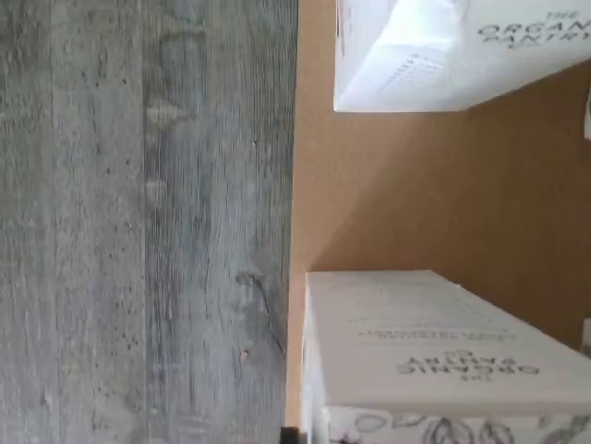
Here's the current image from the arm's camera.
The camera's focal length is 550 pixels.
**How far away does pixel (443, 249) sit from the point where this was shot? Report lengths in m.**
About 0.285 m.

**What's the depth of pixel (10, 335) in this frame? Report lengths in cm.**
About 35.4 cm.

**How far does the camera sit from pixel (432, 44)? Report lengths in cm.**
About 13.3 cm.

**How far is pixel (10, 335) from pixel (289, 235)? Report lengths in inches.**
About 7.3 in.

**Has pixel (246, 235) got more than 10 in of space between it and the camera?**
Yes.

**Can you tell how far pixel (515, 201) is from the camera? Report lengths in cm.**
About 28.2 cm.

